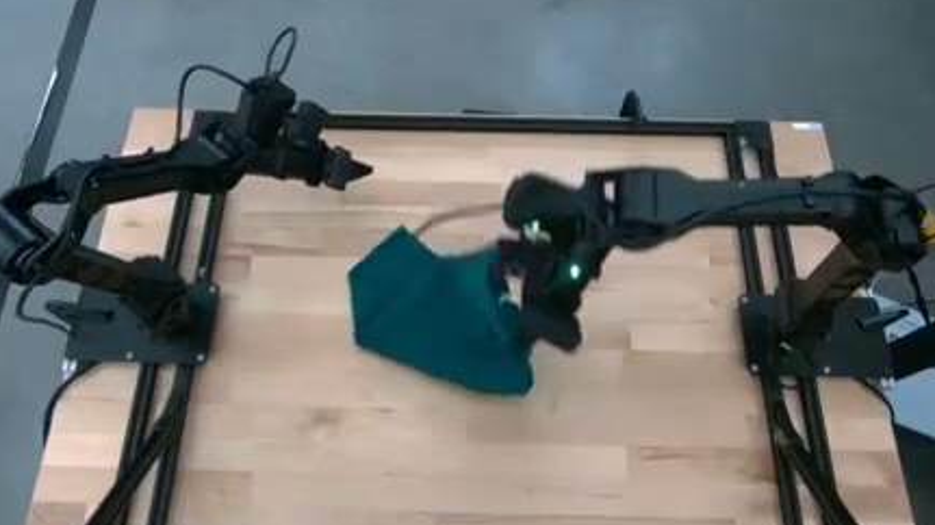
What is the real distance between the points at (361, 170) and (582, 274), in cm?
41.0
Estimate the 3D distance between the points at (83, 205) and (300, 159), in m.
0.307
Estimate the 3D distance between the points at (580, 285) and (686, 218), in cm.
14.8
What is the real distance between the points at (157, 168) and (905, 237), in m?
0.792
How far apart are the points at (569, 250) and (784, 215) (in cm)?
21.6
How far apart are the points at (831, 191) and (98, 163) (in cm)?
74.8
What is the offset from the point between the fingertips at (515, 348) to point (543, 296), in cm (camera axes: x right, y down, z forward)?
2.8, -6.7, -5.1
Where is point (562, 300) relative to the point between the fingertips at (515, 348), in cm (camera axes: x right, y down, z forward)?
4.9, -6.3, -6.1
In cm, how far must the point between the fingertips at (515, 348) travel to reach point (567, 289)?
11.4
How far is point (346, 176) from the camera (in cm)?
93.3
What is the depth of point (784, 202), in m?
0.660
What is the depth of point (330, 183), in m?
0.928
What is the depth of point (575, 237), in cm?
74.9
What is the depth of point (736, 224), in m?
0.688
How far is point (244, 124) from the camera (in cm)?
88.9
